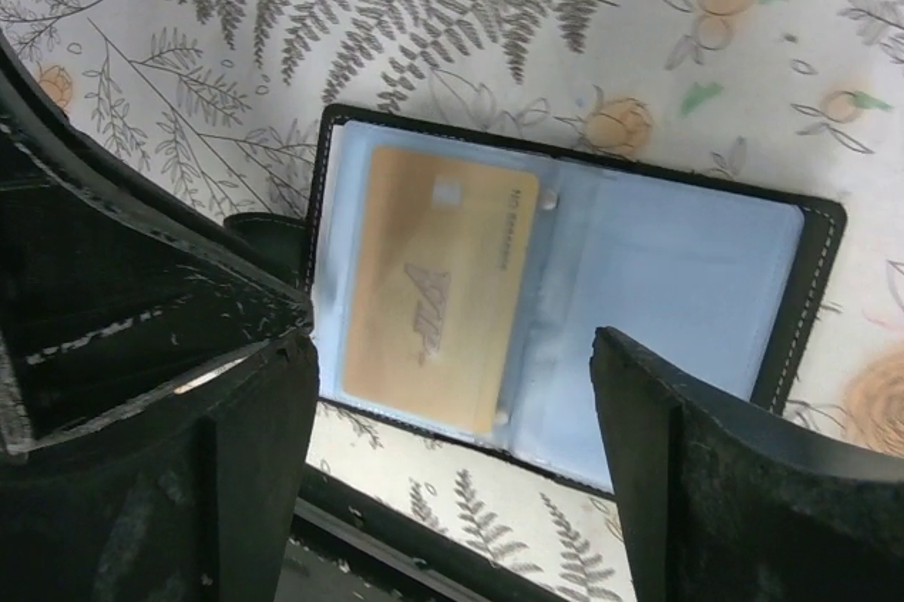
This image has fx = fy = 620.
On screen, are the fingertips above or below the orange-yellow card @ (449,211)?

The fingertips appear below the orange-yellow card @ (449,211) in the picture.

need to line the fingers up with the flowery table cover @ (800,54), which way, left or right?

Relative to my fingers, the flowery table cover @ (800,54) is on my right.

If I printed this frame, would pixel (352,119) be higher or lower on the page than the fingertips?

In the frame, pixel (352,119) appears higher than the fingertips.

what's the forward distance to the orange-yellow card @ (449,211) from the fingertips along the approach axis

Looking down the gripper's axis, the fingertips are behind the orange-yellow card @ (449,211) by 5.4 centimeters.

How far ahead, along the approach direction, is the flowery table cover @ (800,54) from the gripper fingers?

For the fingertips to be even with the flowery table cover @ (800,54), the arm must advance 6.5 centimeters.

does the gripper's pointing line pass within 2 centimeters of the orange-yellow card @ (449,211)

yes

